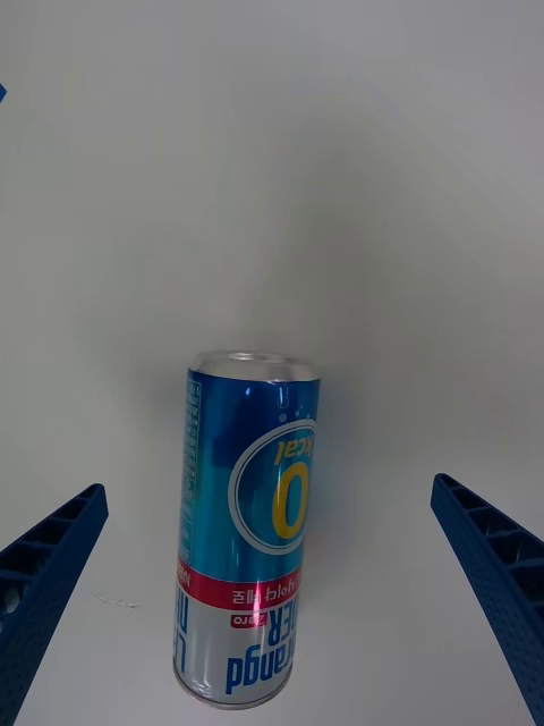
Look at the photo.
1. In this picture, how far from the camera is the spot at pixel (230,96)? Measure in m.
0.200 m from the camera.
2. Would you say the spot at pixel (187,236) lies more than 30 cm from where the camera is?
No.
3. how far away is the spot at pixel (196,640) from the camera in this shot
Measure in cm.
The camera is 17.0 cm from the spot at pixel (196,640).
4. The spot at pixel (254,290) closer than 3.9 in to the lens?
No.
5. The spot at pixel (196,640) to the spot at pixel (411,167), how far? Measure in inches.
I'd say 8.1 in.
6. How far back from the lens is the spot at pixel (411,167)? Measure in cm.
Approximately 17.9 cm.
